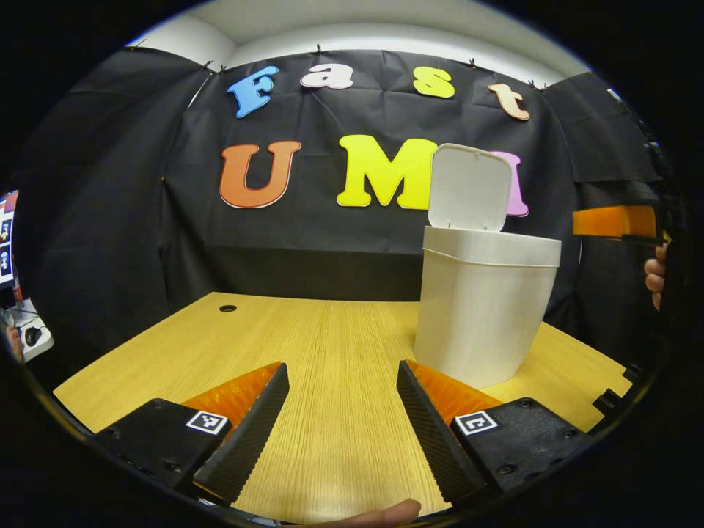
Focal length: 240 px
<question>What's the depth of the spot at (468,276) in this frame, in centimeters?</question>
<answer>25.1</answer>
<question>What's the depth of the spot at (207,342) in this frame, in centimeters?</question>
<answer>38.1</answer>
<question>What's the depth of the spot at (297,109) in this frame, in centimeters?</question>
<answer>67.5</answer>
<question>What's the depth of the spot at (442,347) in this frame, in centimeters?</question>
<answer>28.9</answer>
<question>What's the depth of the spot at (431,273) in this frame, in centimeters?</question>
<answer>35.5</answer>
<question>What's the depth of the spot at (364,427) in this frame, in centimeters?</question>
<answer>22.2</answer>
